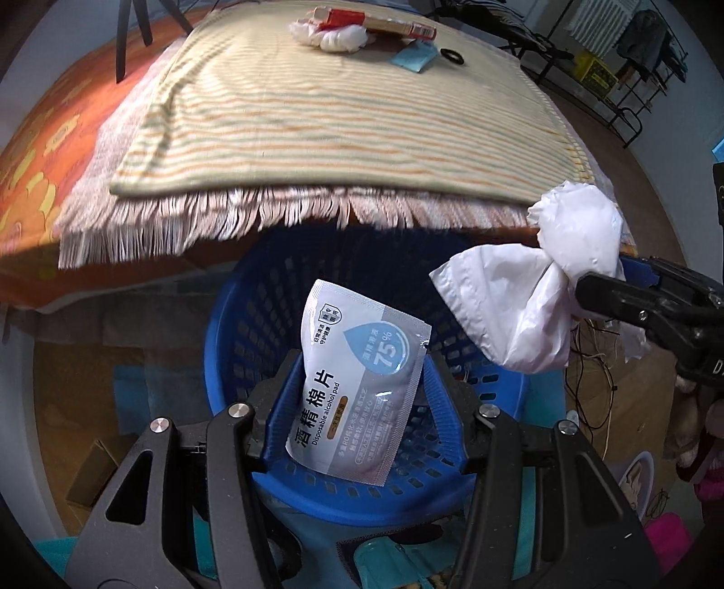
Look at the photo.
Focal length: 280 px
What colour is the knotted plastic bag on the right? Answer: White.
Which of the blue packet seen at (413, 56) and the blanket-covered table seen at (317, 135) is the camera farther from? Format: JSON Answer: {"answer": "blue packet"}
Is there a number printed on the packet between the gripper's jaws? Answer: Yes, it shows 75%.
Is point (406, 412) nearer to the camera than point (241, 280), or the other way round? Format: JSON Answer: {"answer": "point (406, 412)"}
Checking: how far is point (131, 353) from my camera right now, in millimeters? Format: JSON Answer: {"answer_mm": 350}
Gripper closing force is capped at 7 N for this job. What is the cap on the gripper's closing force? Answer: The closing force is capped at 7 N.
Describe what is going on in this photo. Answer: A black gripper is holding a packet of alcohol pads over a plastic basket. Behind it is a surface covered with a striped, fringed cloth with a few small items on top, and another black gripper at the right is next to a knotted white bag. Clothes hang on a rack in the background.
